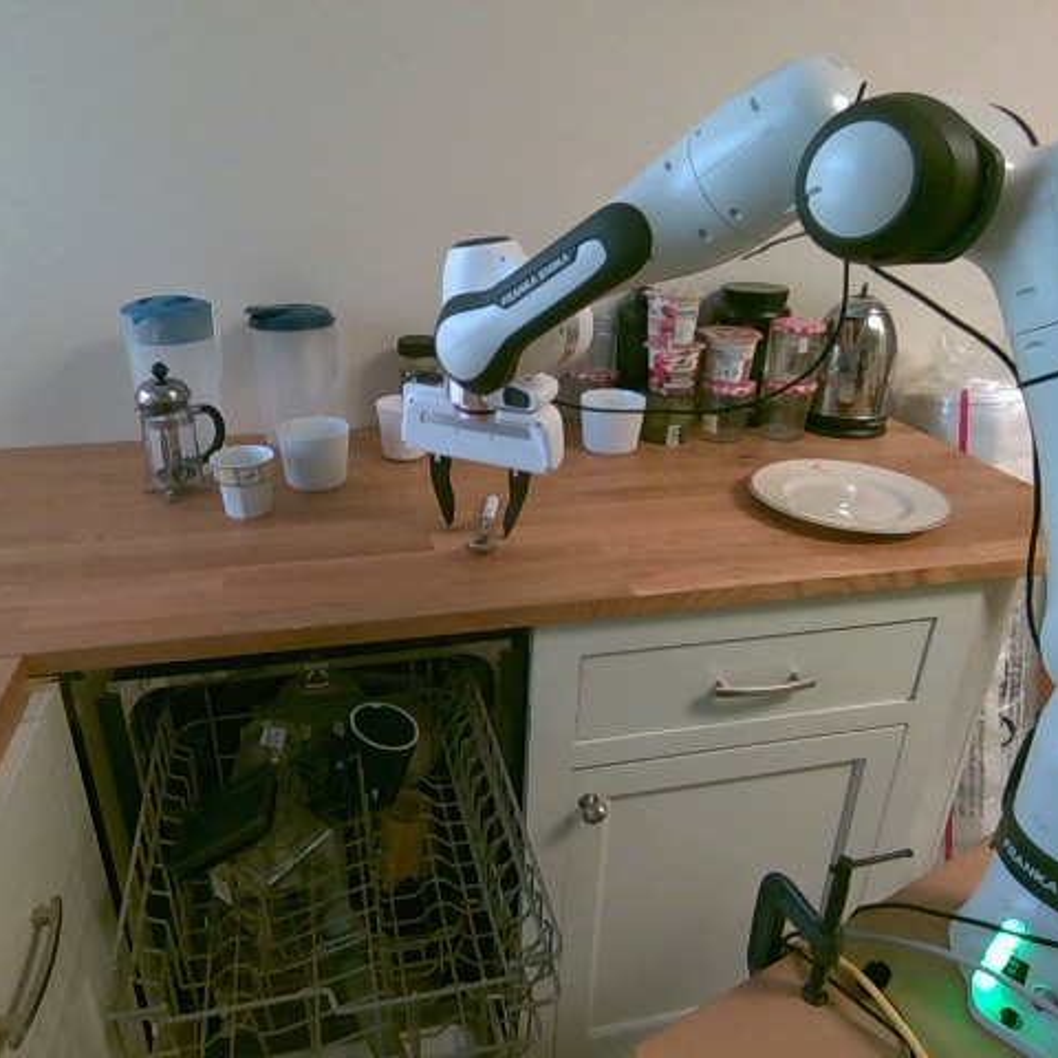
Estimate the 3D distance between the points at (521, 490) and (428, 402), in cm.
15.1
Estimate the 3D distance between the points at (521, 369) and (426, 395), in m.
0.21
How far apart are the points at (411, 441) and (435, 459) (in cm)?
3.7
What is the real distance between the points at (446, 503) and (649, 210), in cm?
48.0
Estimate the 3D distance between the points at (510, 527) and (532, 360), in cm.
26.8
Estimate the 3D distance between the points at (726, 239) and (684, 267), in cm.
4.2
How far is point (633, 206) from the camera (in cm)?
72.2
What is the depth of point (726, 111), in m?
0.68
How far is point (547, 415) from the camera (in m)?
0.99
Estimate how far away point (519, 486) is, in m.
1.05
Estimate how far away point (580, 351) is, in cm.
92.4
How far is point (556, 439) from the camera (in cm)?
100.5
